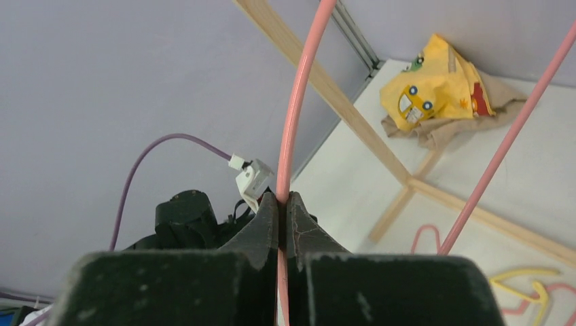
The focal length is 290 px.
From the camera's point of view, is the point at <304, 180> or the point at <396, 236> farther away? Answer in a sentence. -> The point at <304, 180> is further away.
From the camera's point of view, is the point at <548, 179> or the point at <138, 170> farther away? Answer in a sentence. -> The point at <138, 170> is further away.
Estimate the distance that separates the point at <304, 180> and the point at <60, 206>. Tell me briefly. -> Close to 22.9 inches.
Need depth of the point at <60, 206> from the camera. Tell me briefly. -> Estimated at 25.7 inches.
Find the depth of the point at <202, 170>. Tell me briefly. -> 30.6 inches from the camera.
